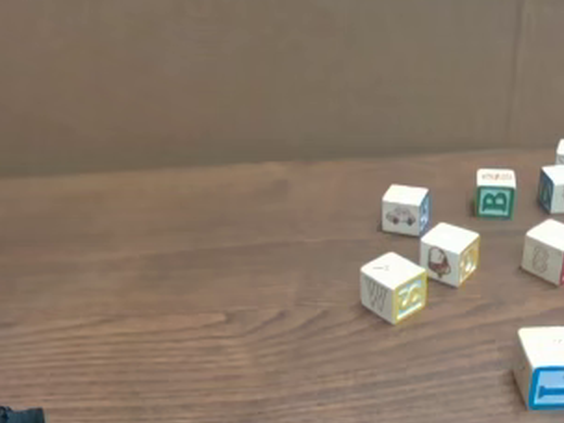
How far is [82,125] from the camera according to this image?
0.675 meters

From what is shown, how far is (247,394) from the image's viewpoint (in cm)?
33.9

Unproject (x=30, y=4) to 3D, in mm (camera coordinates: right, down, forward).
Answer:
(-248, -205, 618)

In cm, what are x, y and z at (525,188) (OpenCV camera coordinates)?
(21.9, -2.1, 52.9)

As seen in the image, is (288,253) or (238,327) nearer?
(238,327)

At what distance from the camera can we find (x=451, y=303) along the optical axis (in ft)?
1.293

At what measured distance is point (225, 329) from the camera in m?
0.394

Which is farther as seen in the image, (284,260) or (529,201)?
(529,201)

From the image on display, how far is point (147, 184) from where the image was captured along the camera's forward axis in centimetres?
61.2

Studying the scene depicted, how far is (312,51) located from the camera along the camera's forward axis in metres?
0.600

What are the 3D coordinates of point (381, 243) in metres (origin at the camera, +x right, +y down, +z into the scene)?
(0.078, 0.026, 0.468)

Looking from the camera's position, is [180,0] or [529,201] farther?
[180,0]

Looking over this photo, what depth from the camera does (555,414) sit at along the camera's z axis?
0.989 feet

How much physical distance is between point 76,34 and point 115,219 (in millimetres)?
211

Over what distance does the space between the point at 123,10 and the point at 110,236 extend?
0.772ft

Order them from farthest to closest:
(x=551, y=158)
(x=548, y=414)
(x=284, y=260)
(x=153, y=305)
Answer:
(x=551, y=158)
(x=284, y=260)
(x=153, y=305)
(x=548, y=414)

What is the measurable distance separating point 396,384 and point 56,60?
498mm

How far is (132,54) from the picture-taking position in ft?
2.063

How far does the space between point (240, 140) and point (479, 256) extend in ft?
1.021

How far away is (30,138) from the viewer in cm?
69.2

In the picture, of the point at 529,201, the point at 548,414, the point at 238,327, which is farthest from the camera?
the point at 529,201

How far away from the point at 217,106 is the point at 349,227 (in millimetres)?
227

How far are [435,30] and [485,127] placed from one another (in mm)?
114
